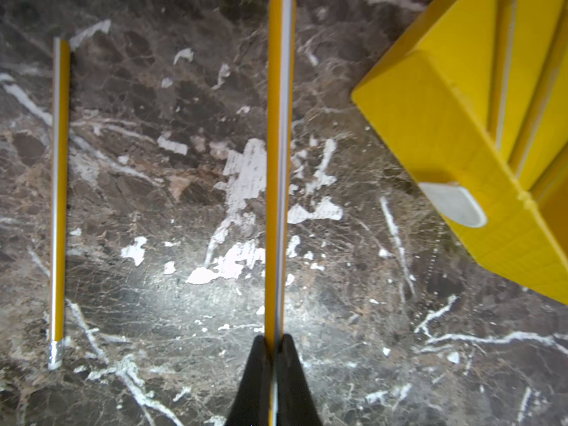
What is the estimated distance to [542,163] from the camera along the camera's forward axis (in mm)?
205

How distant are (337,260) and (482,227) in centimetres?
9.8

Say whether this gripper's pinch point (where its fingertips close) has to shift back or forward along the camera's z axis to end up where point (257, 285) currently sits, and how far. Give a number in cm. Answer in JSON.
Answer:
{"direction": "forward", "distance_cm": 8.1}

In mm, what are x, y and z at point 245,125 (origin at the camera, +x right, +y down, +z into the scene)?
(-26, -54, 157)

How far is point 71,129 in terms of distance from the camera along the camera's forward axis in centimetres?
13.6

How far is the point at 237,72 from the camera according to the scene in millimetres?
150

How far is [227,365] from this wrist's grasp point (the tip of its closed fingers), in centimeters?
11.2

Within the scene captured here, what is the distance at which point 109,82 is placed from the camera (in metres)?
0.137

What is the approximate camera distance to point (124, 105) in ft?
0.460

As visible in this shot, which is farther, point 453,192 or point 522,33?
point 522,33

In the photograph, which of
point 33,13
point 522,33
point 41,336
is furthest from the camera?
point 522,33

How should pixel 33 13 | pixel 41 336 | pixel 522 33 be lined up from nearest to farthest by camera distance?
pixel 33 13 → pixel 41 336 → pixel 522 33

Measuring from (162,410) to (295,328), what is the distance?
0.116 meters

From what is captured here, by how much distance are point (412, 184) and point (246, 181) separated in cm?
12.8

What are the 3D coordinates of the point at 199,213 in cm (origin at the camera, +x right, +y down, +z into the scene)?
(-5.7, 0.1, 15.9)

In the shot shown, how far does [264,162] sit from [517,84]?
0.656 ft

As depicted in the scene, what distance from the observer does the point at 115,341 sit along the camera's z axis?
0.161m

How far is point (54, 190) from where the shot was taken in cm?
13.5

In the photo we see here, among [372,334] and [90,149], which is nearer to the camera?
[90,149]

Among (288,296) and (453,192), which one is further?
(288,296)

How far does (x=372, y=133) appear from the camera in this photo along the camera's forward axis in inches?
6.92

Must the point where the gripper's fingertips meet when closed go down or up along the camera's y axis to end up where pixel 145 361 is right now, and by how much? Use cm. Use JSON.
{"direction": "down", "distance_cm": 5.0}

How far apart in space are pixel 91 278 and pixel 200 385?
108mm

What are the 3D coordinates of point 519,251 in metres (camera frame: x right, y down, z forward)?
(0.147, 0.023, 0.156)

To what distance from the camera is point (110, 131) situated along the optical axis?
14.0 cm

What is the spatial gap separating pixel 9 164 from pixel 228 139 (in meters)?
0.128

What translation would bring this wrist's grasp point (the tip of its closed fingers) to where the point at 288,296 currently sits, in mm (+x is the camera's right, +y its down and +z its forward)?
(7, 9, 88)
